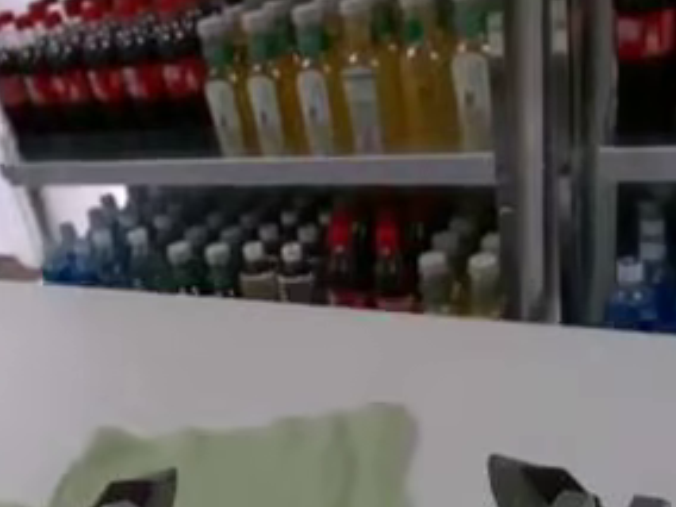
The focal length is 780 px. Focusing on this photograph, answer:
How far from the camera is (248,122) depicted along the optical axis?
1.114 meters

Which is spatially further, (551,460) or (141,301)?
(141,301)

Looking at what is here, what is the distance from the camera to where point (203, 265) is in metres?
1.265

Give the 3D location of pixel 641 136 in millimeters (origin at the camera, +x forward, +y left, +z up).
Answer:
(898, -342, 130)

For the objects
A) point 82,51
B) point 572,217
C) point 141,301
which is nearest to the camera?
point 141,301

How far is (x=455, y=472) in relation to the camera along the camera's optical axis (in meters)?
0.342

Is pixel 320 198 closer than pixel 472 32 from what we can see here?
No

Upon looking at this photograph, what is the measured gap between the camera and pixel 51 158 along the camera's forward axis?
1.295 meters

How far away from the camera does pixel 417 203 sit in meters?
1.188

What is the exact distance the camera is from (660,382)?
14.89 inches

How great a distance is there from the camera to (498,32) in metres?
0.803

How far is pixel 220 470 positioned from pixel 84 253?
1.076 metres

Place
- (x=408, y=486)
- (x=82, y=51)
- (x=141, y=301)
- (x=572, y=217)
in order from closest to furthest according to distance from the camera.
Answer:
(x=408, y=486), (x=141, y=301), (x=572, y=217), (x=82, y=51)

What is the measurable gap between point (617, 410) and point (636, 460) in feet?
0.122

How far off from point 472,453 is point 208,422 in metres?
0.141

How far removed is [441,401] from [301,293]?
2.525 feet

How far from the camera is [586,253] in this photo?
96.7 cm

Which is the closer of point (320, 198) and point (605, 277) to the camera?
point (605, 277)

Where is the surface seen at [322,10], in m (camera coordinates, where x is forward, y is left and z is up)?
(1.026, 0.021, 0.310)

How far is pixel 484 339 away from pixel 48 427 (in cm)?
25.0

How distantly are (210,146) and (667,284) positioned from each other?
0.654 meters

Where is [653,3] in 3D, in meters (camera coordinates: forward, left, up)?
(0.836, -0.328, 0.259)

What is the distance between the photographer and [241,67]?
1.095 metres
